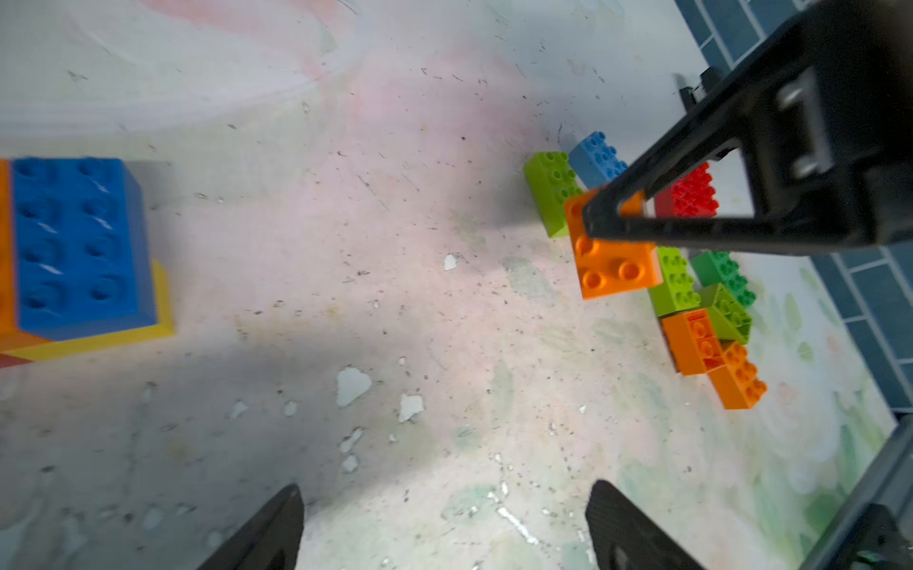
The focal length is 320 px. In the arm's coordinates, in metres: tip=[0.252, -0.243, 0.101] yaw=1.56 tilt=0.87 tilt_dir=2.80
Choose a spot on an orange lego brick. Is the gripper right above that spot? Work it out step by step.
Orange lego brick: at (695, 347)
Spot straight below the gripper: (386, 459)
Error right in the picture ≈ 0.240 m
Error up in the picture ≈ 0.072 m
Picture right, in the arm's axes = (cos(yaw), sin(yaw)) = (cos(1.56), sin(1.56)) = (0.011, 1.000)
Picture up, in the arm's axes = (-sin(yaw), cos(yaw)) = (-1.000, 0.011)
Move = error right × picture right + error up × picture up = 0.240 × (0.011, 1.000) + 0.072 × (-1.000, 0.011) = (-0.069, 0.241) m
New position = tip + move = (0.252, -0.243) + (-0.069, 0.241) = (0.183, -0.002) m
Length of the move = √((-0.069)² + 0.241²) = 0.251 m
Lined up (within 0.02 m)? 0.251 ≥ 0.02, so no
